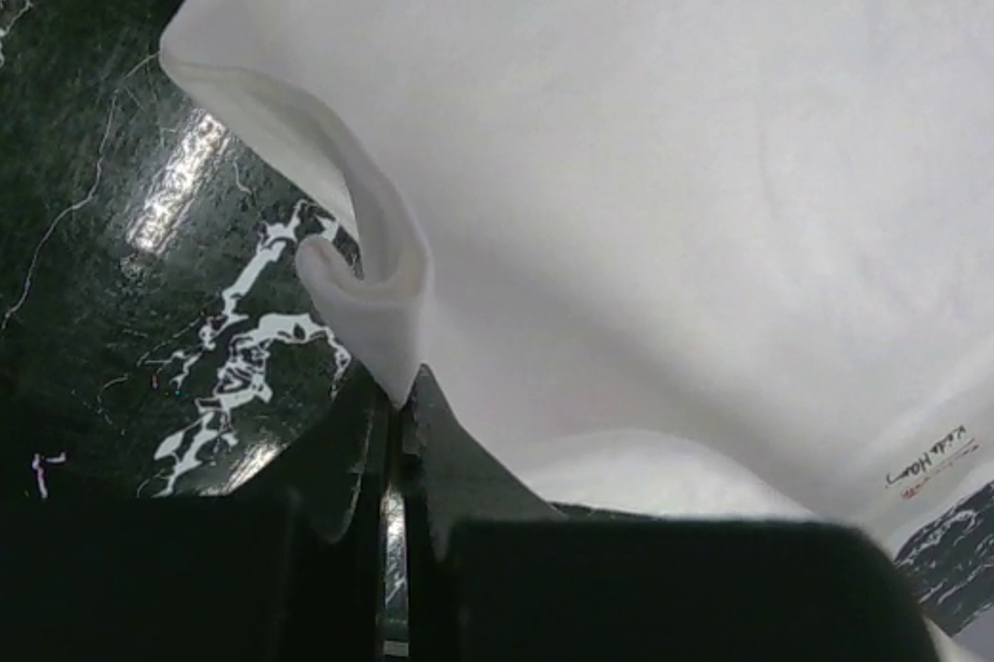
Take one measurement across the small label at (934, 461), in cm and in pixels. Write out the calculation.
Physical span ~ 5.8 cm
Endpoints: (901, 485), (971, 436)
Span in pixels = sqrt((971 - 901)**2 + (485 - 436)**2) = 85 px
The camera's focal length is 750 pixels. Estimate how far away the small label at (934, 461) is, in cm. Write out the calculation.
Depth = focal length * physical span / span in pixels = 750 * 5.8 / 85 = 51.2 cm
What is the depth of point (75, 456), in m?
0.276
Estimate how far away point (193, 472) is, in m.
0.298
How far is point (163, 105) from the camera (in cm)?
21.3
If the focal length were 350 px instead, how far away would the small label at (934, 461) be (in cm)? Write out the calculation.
Depth = focal length * physical span / span in pixels = 350 * 5.8 / 85 = 23.9 cm
